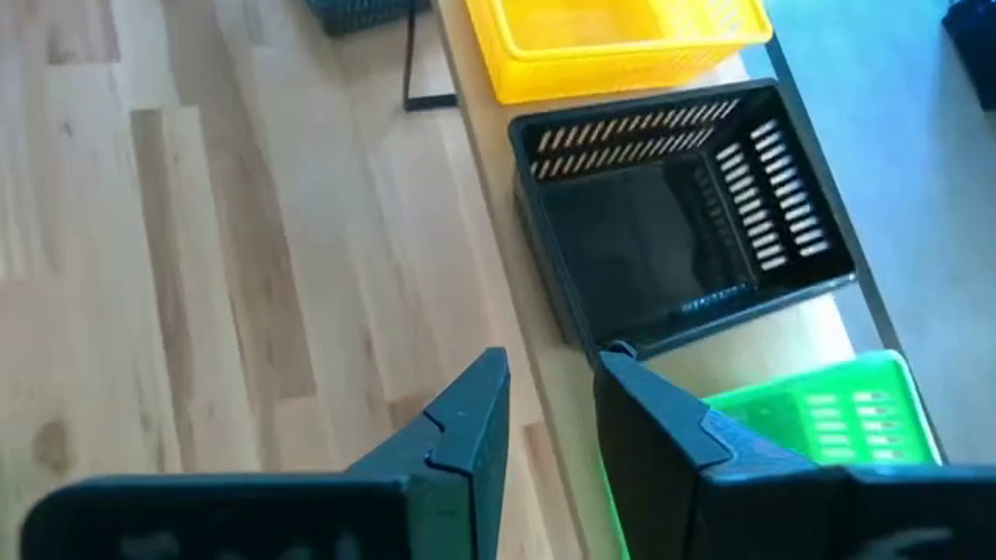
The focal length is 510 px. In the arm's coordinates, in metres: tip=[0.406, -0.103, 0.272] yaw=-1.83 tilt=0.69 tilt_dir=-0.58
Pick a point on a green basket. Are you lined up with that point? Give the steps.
Green basket: at (824, 413)
Spot straight below the gripper: (425, 414)
Offset right in the picture: about 0.198 m
Offset up in the picture: about -0.004 m
Picture right, in the arm's axes = (cos(yaw), sin(yaw)) = (cos(-1.83), sin(-1.83)) = (-0.256, -0.967)
Picture up, in the arm's axes = (-sin(yaw), cos(yaw)) = (0.967, -0.256)
Move = offset right * picture right + offset up * picture up = 0.198 * (-0.256, -0.967) + (-0.004) * (0.967, -0.256) = (-0.055, -0.190) m
Goal = tip + move = (0.406, -0.103) + (-0.055, -0.190) = (0.351, -0.293) m
Length of the move = sqrt((-0.055)^2 + (-0.190)^2) = 0.198 m
Lined up (within 0.02 m)? 0.198 >= 0.02, so no
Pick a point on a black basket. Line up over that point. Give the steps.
Black basket: at (677, 210)
Spot straight below the gripper: (425, 414)
Offset right in the picture: about 0.130 m
Offset up in the picture: about 0.113 m
Picture right, in the arm's axes = (cos(yaw), sin(yaw)) = (cos(-1.83), sin(-1.83)) = (-0.256, -0.967)
Picture up, in the arm's axes = (-sin(yaw), cos(yaw)) = (0.967, -0.256)
Move = offset right * picture right + offset up * picture up = 0.130 * (-0.256, -0.967) + 0.113 * (0.967, -0.256) = (0.076, -0.155) m
Goal = tip + move = (0.406, -0.103) + (0.076, -0.155) = (0.482, -0.258) m
Length of the move = sqrt(0.076^2 + (-0.155)^2) = 0.173 m
Already lined up (within 0.02 m)? 0.173 >= 0.02, so no
